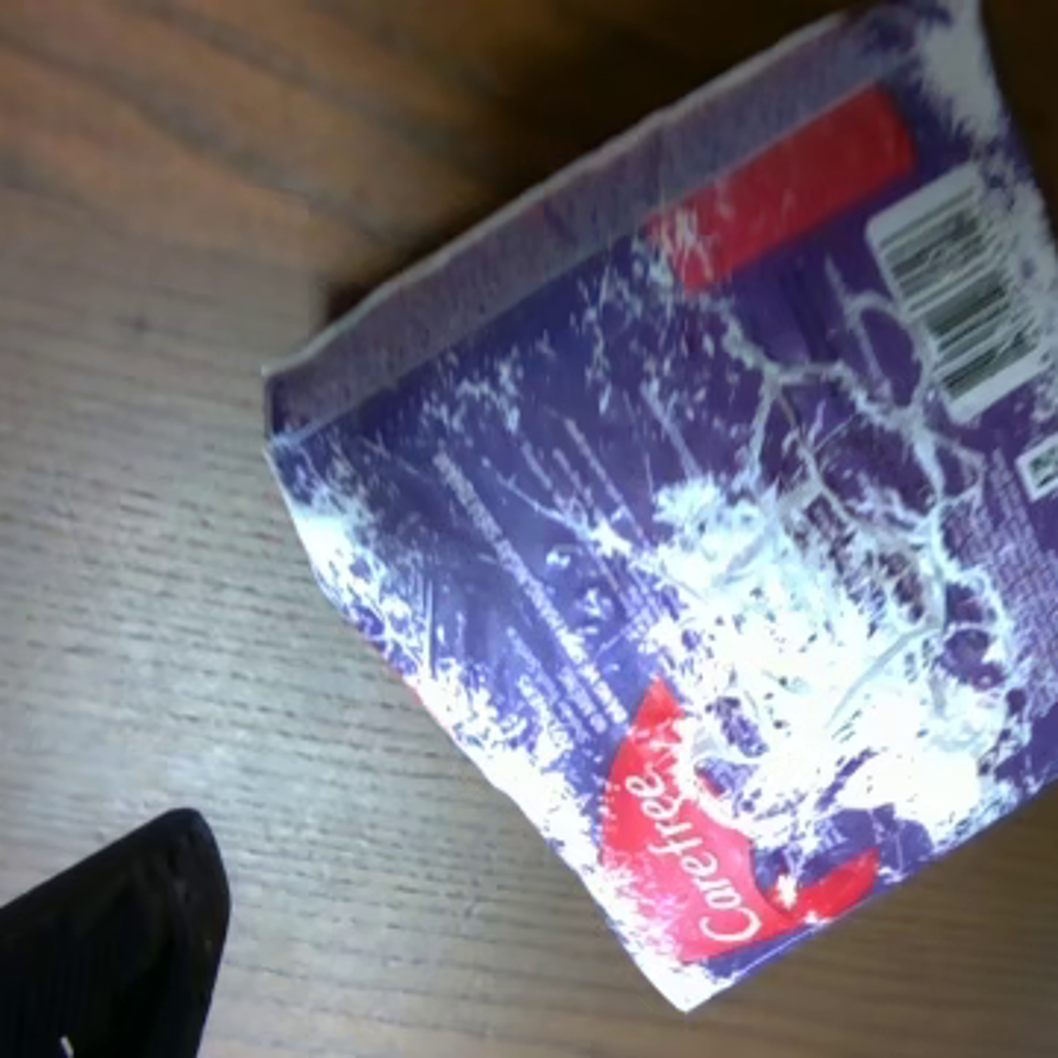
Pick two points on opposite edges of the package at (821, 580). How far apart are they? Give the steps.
True size ≈ 12.7 cm
Edges: (570, 168), (975, 833)
Apparent size = √((975 − 570)² + (833 − 168)²) = 779 px
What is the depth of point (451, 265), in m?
0.144
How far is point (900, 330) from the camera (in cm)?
13.4
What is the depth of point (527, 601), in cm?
13.7
